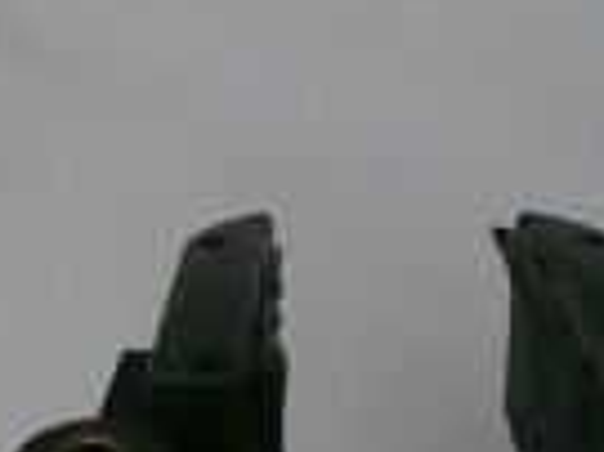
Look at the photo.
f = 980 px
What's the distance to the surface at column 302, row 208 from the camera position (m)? 0.208 metres
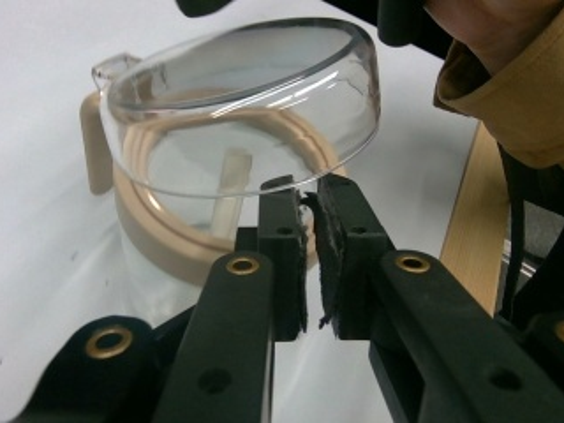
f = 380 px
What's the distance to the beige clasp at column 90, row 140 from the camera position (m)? 0.157 metres
